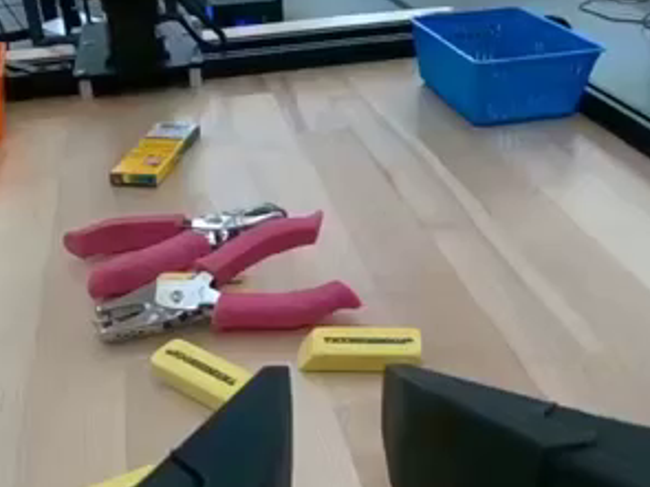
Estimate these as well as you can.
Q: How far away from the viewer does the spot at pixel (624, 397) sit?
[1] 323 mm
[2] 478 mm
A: 1
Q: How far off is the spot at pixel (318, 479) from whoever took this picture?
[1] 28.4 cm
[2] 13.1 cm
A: 1
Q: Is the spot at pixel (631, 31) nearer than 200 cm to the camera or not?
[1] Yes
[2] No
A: 2
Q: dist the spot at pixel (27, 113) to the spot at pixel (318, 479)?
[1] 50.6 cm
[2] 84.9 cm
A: 1
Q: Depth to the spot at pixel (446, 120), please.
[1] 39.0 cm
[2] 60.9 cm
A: 2
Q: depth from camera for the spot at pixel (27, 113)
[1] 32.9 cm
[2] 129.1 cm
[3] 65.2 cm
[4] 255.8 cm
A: 3
